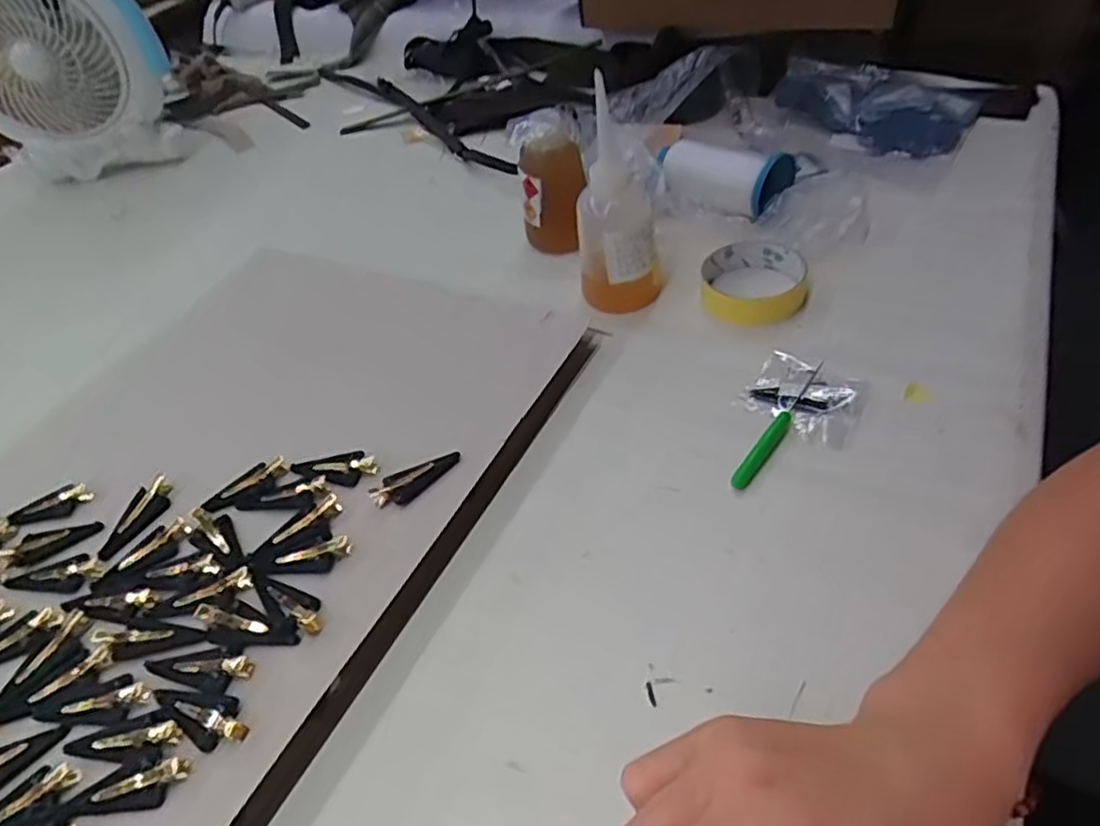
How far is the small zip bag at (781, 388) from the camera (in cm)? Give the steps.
Edge pixels: (754, 379), (858, 421)
Physical size ≈ 7.5 cm
Size in the image = √((858 − 754)² + (421 − 379)²) = 112 px
Focal length ≈ 680 px
Distance = focal length × physical size ÷ size in the image = 680 × 7.5 ÷ 112 = 45.5 cm
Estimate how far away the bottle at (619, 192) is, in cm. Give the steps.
Edge pixels: (598, 68), (613, 314)
Physical size ≈ 18.5 cm
Size in the image = √((613 − 598)² + (314 − 68)²) = 246 px
Distance = focal length × physical size ÷ size in the image = 680 × 18.5 ÷ 246 = 51.1 cm
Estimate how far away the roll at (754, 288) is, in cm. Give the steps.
Edge pixels: (700, 284), (809, 284)
Physical size ≈ 8.8 cm
Size in the image = 809 − 700 = 109 px
Distance = focal length × physical size ÷ size in the image = 680 × 8.8 ÷ 109 = 54.9 cm
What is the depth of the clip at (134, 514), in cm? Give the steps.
Edge pixels: (97, 554), (173, 487)
Physical size ≈ 6.4 cm
Size in the image = √((173 − 97)² + (554 − 487)²) = 101 px
Distance = focal length × physical size ÷ size in the image = 680 × 6.4 ÷ 101 = 43.1 cm
